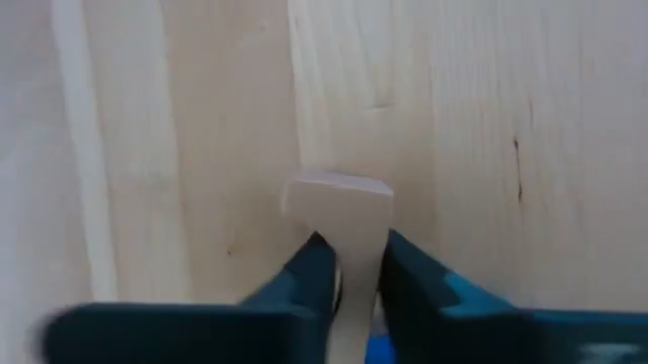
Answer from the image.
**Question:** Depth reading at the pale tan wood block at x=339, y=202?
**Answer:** 9.1 centimetres.

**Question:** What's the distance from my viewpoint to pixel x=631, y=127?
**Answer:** 10.9 centimetres.

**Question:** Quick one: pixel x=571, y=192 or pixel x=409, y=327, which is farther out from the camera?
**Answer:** Pixel x=571, y=192.

